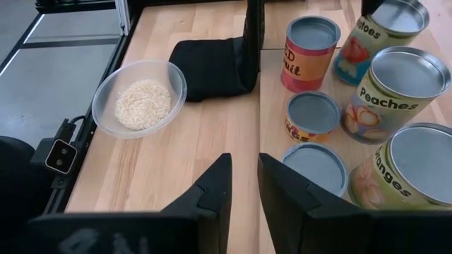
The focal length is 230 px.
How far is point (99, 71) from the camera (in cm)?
166.2
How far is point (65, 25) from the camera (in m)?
2.10
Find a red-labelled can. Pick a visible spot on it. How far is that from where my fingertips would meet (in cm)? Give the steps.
Where the fingertips would meet: pixel (246, 165), depth ≈ 10.9 cm
Red-labelled can: pixel (313, 37), depth ≈ 28.8 cm
Ahead = object depth - fingertip depth = 28.8 - 10.9 = 17.9 cm
Right of the fingertips ≈ 10.2 cm
Down from the fingertips ≈ -13.2 cm
Straight-line distance = √(ahead² + right² + down²) = √(17.9² + 10.2² + (-13.2)²) = 24.5 cm
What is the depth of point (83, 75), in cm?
171.5
